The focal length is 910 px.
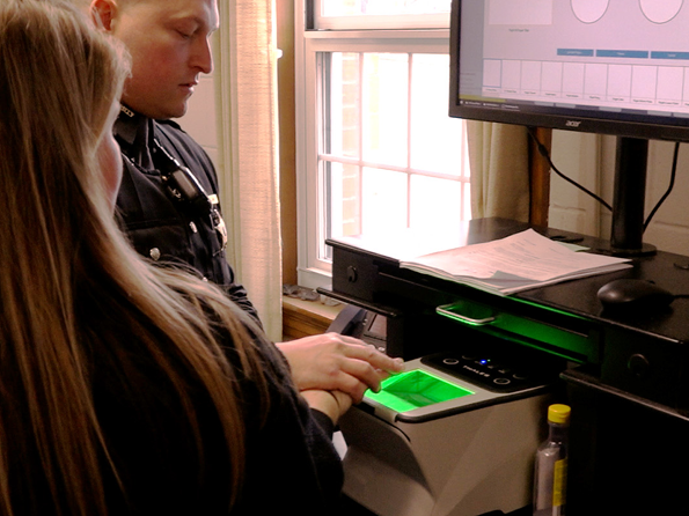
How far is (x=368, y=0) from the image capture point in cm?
243

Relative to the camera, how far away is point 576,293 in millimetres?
1186

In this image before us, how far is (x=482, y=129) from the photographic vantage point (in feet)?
5.84

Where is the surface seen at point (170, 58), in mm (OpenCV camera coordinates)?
(-316, -363, 1648)

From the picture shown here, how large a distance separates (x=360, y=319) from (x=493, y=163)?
0.43m

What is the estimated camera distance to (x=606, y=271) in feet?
4.26

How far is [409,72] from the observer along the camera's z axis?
2.33 meters

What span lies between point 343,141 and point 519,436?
5.07 ft

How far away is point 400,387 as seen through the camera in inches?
49.5

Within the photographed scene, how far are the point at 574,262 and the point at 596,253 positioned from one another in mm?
93

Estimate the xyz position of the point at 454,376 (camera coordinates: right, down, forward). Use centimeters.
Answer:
(15, 16, 126)

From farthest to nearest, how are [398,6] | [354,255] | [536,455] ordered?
[398,6] → [354,255] → [536,455]

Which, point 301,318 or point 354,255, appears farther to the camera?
point 301,318

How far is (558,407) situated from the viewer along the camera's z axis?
1177 mm

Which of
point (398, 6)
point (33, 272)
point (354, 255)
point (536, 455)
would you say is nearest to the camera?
point (33, 272)

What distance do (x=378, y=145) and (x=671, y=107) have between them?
1.30m

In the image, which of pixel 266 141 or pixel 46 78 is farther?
pixel 266 141

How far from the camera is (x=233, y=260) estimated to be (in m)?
2.66

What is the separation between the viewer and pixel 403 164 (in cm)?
244

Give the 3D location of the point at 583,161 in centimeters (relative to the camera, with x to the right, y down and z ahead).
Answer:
(44, -18, 168)

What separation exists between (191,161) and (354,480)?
835mm

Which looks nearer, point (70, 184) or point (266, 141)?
point (70, 184)

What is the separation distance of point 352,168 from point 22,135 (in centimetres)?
189
